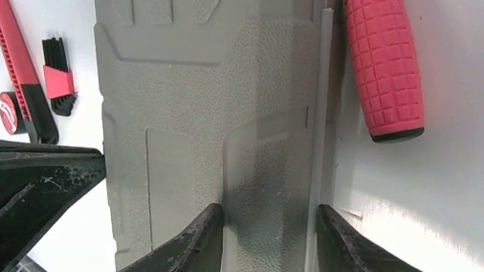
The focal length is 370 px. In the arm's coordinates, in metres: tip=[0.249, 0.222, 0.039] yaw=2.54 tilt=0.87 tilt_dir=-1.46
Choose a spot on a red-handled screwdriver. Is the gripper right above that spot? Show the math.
Red-handled screwdriver: pixel (383, 64)
Going straight down, the gripper lands at: (270, 210)
Error right in the picture ~ 0.035 m
Error up in the picture ~ 0.057 m
Picture right, in the arm's axes = (cos(yaw), sin(yaw)) = (cos(2.54), sin(2.54)) = (-0.824, 0.566)
Picture up, in the arm's axes = (-sin(yaw), cos(yaw)) = (-0.566, -0.824)
Move = error right * picture right + error up * picture up = 0.035 * (-0.824, 0.566) + 0.057 * (-0.566, -0.824) = (-0.061, -0.027) m
Target = tip + move = (0.249, 0.222) + (-0.061, -0.027) = (0.188, 0.195) m
Distance to move = sqrt((-0.061)**2 + (-0.027)**2) = 0.067 m
Lined up (within 0.02 m)? 0.067 >= 0.02, so no
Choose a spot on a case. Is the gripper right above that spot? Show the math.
Case: pixel (207, 64)
Going straight down, the gripper lands at: (270, 210)
Error right in the picture ~ -0.020 m
Error up in the picture ~ 0.056 m
Picture right, in the arm's axes = (cos(yaw), sin(yaw)) = (cos(2.54), sin(2.54)) = (-0.824, 0.566)
Picture up, in the arm's axes = (-sin(yaw), cos(yaw)) = (-0.566, -0.824)
Move = error right * picture right + error up * picture up = -0.020 * (-0.824, 0.566) + 0.056 * (-0.566, -0.824) = (-0.015, -0.057) m
Target = tip + move = (0.249, 0.222) + (-0.015, -0.057) = (0.234, 0.165) m
Distance to move = sqrt((-0.015)**2 + (-0.057)**2) = 0.059 m
Lined up (within 0.02 m)? 0.059 >= 0.02, so no
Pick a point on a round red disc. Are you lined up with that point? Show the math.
Round red disc: pixel (8, 111)
Going straight down, the gripper lands at: (270, 210)
Error right in the picture ~ -0.345 m
Error up in the picture ~ 0.010 m
Picture right, in the arm's axes = (cos(yaw), sin(yaw)) = (cos(2.54), sin(2.54)) = (-0.824, 0.566)
Picture up, in the arm's axes = (-sin(yaw), cos(yaw)) = (-0.566, -0.824)
Move = error right * picture right + error up * picture up = -0.345 * (-0.824, 0.566) + 0.010 * (-0.566, -0.824) = (0.279, -0.204) m
Target = tip + move = (0.249, 0.222) + (0.279, -0.204) = (0.528, 0.018) m
Distance to move = sqrt(0.279**2 + (-0.204)**2) = 0.346 m
Lined up (within 0.02 m)? 0.346 >= 0.02, so no
